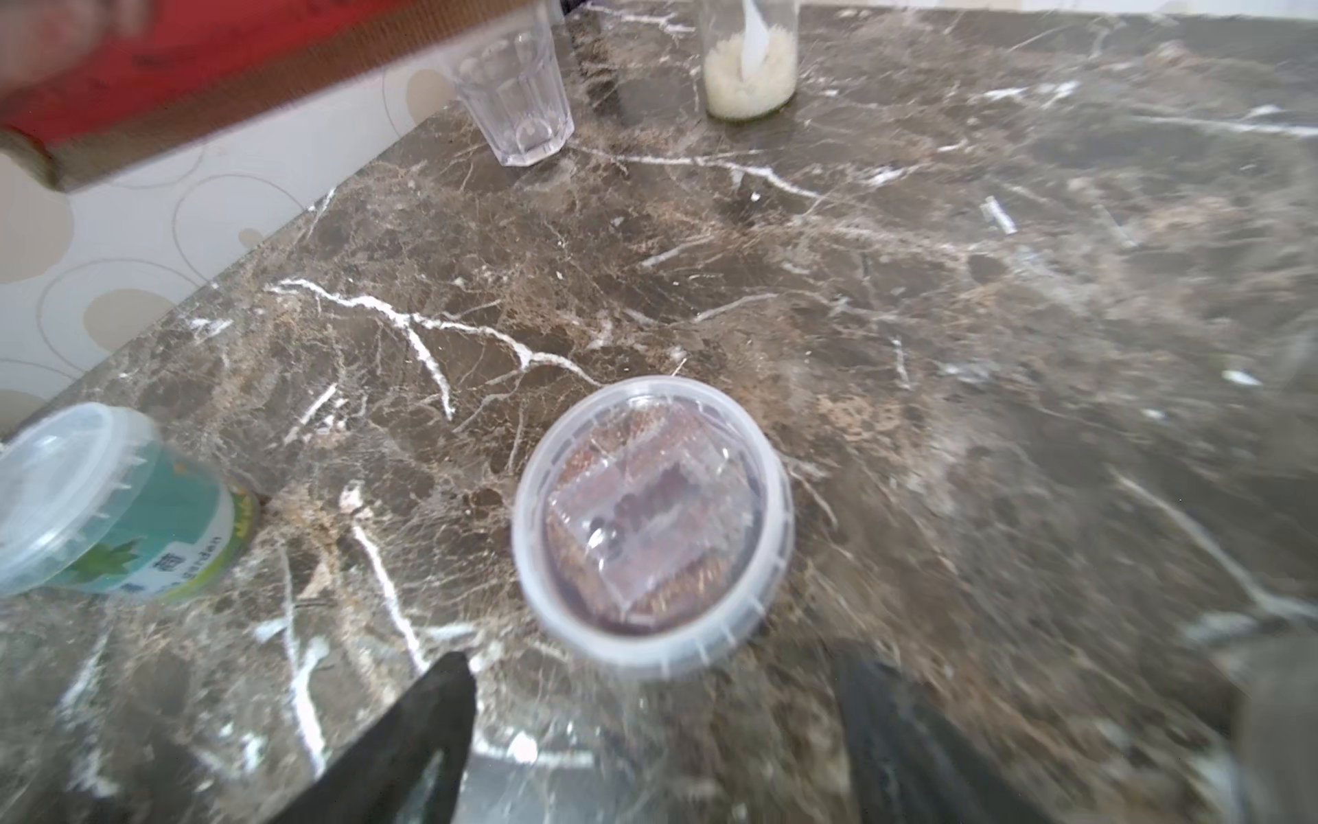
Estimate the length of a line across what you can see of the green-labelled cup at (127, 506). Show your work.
True size ≈ 7.1 cm
Opposite edges: (127, 408), (127, 594)
Size in the image = 594 - 408 = 186 px
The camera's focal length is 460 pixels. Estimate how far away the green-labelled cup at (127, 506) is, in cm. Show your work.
Distance = focal length × true size / size in the image = 460 × 7.1 / 186 = 17.6 cm
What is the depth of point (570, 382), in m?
0.223
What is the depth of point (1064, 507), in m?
0.148
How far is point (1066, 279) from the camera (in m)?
0.191
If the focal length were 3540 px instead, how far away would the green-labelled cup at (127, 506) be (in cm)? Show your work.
Distance = focal length × true size / size in the image = 3540 × 7.1 / 186 = 135.1 cm
